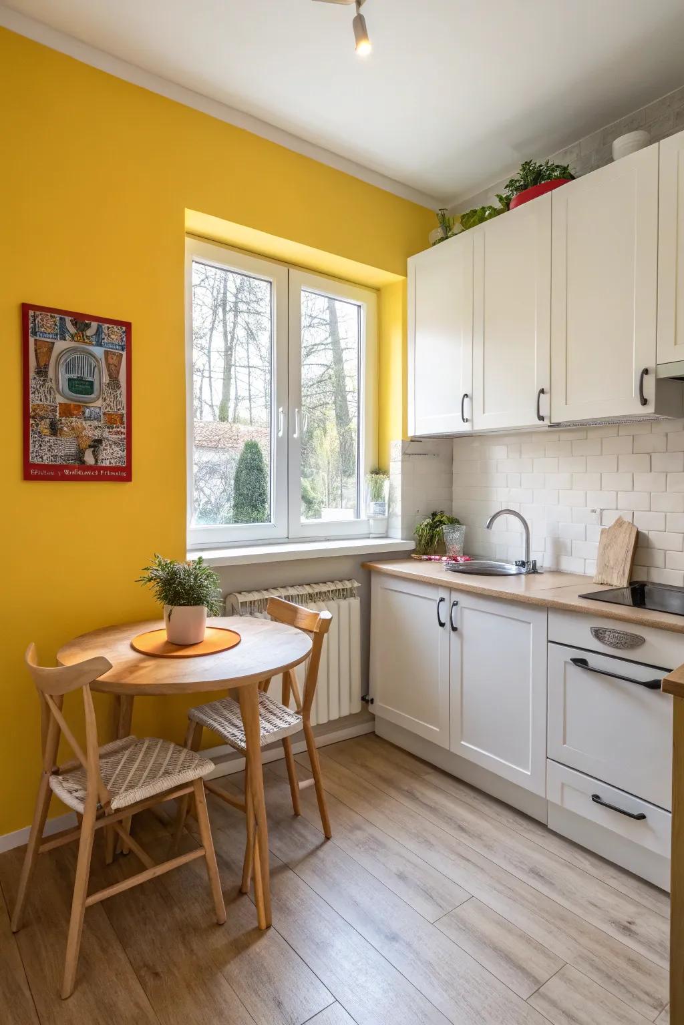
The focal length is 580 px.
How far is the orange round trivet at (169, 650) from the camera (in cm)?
191.4
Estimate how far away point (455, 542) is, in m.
3.113
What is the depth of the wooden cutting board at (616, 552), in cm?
242.8
